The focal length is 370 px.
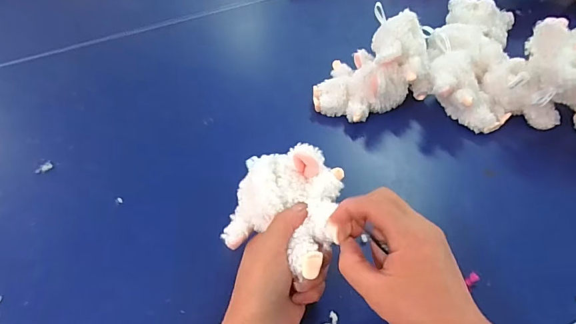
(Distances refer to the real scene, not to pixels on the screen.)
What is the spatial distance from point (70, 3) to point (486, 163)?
3.225 feet

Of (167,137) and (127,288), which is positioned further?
(167,137)

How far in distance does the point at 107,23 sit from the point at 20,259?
62.0 centimetres

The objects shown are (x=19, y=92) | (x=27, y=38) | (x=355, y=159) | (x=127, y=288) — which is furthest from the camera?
(x=27, y=38)

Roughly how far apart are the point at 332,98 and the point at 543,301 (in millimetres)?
335

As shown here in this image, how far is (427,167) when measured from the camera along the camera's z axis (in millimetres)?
474

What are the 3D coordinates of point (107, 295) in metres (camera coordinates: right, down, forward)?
(-0.185, 0.137, 0.384)

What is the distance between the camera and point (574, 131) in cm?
48.5

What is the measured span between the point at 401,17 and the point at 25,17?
0.863m

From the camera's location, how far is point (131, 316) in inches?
14.48

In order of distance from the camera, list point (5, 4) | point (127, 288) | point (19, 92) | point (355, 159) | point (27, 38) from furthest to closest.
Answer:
point (5, 4) > point (27, 38) > point (19, 92) > point (355, 159) > point (127, 288)

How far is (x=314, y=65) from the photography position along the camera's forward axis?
63.6cm

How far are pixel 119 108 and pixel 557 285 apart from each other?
1.928 feet

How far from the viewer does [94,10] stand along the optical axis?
2.966 feet

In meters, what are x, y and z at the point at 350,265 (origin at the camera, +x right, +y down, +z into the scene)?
(0.049, 0.080, 0.292)

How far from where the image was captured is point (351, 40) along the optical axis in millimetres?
680

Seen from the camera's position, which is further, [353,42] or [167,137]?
[353,42]

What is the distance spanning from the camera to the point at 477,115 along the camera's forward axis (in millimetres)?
483

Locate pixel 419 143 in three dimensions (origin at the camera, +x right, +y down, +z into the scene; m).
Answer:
(0.175, -0.025, 0.500)

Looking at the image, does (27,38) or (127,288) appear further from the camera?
(27,38)

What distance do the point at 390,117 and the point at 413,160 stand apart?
3.06 inches

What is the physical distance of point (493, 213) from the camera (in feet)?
1.388

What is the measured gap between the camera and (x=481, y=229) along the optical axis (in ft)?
1.351
